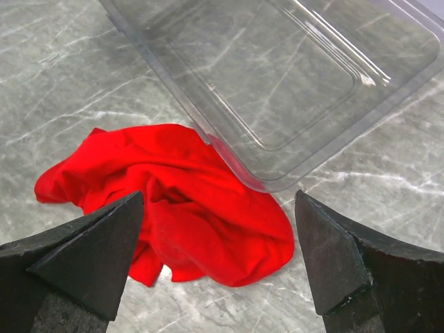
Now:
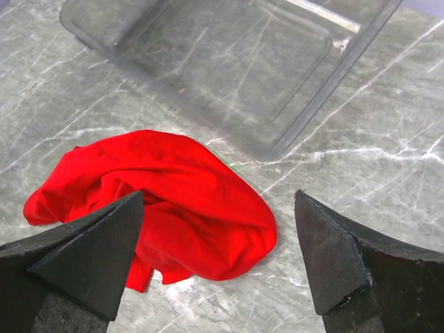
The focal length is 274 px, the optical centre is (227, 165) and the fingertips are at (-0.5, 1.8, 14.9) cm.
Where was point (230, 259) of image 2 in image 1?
[248, 267]
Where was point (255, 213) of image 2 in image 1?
[275, 224]
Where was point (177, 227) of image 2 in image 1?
[203, 231]
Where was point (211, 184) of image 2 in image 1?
[238, 191]
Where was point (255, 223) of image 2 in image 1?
[274, 234]
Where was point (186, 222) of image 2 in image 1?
[211, 225]
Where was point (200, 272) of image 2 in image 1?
[217, 277]
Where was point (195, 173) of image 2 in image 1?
[223, 176]
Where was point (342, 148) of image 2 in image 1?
[366, 172]
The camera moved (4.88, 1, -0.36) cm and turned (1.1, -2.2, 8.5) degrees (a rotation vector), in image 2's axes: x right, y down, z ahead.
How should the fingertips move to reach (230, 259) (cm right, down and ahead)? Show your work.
Match in image 1: (248, 267)
Lens distortion: small
Corrected for the turn = (248, 267) rotated by (-1.1, 2.2, -8.5) degrees = (274, 268)
Disparity in x = 274 - 230 = 44 px
Pixels from centre = 274 - 227 = 47 px
Depth = (focal length · move right - pixels from centre · move ahead) / disparity = (274 · 4.88 - 47 · (-0.36)) / 44 = (1337.12 - (-16.92)) / 44 = 1354.04 / 44 = 30.8 cm
Right of the camera = (x - centre x) · depth / focal length = (230 - 227) · 30.8 / 274 = 0.3 cm
Down from the camera = (y - centre y) · depth / focal length = (259 - 165) · 30.8 / 274 = 10.6 cm
Offset = (right, down, depth) - fingertips = (0.3, 10.6, 30.8) - (-0.5, 1.8, 14.9) = (0.8, 8.8, 15.9) cm
Would the fingertips close on that exact spot? no
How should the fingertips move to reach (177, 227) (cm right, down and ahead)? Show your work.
Match in image 1: (203, 231)
Lens distortion: small
Corrected for the turn = (203, 231) rotated by (-1.1, 2.2, -8.5) degrees = (224, 238)
Disparity in x = 224 - 177 = 47 px
Pixels from centre = 224 - 227 = -3 px
Depth = (focal length · move right - pixels from centre · move ahead) / disparity = (274 · 4.88 - (-3) · (-0.36)) / 47 = (1337.12 - 1.08) / 47 = 1336.04 / 47 = 28.4 cm
Right of the camera ≈ -5.2 cm
Down from the camera ≈ 6.6 cm
Offset = (right, down, depth) - fingertips = (-5.2, 6.6, 28.4) - (-0.5, 1.8, 14.9) = (-4.7, 4.8, 13.5) cm
Would the fingertips close on that exact spot? no
